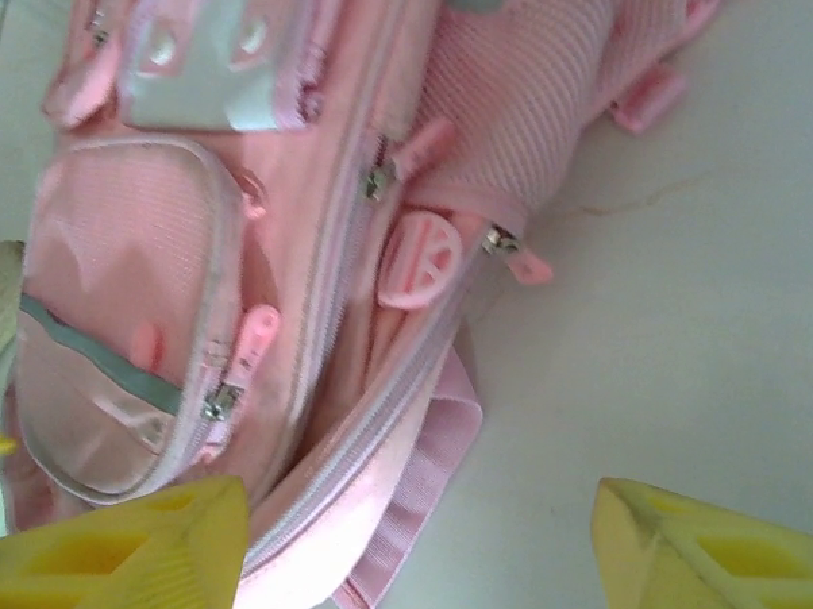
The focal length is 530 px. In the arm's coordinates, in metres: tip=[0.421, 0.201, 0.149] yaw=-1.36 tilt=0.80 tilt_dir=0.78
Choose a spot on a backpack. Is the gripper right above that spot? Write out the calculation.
Backpack: pixel (285, 181)
Spot straight below the gripper: (584, 454)
Gap right in the image ≈ -0.076 m
Gap up in the image ≈ 0.095 m
Image right, in the arm's axes = (cos(yaw), sin(yaw)) = (cos(-1.36), sin(-1.36)) = (0.209, -0.978)
Image up, in the arm's axes = (-sin(yaw), cos(yaw)) = (0.978, 0.209)
Move = gap right * image right + gap up * image up = -0.076 * (0.209, -0.978) + 0.095 * (0.978, 0.209) = (0.077, 0.094) m
Goal = tip + move = (0.421, 0.201) + (0.077, 0.094) = (0.498, 0.295) m
Distance to move = sqrt(0.077^2 + 0.094^2) = 0.122 m
Lined up (within 0.02 m)? 0.122 >= 0.02, so no
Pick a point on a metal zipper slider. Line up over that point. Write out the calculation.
Metal zipper slider: pixel (261, 323)
Spot straight below the gripper: (584, 454)
Gap right in the image ≈ -0.086 m
Gap up in the image ≈ 0.046 m
Image right, in the arm's axes = (cos(yaw), sin(yaw)) = (cos(-1.36), sin(-1.36)) = (0.209, -0.978)
Image up, in the arm's axes = (-sin(yaw), cos(yaw)) = (0.978, 0.209)
Move = gap right * image right + gap up * image up = -0.086 * (0.209, -0.978) + 0.046 * (0.978, 0.209) = (0.027, 0.094) m
Goal = tip + move = (0.421, 0.201) + (0.027, 0.094) = (0.448, 0.295) m
Distance to move = sqrt(0.027^2 + 0.094^2) = 0.098 m
Already lined up (within 0.02 m)? 0.098 >= 0.02, so no
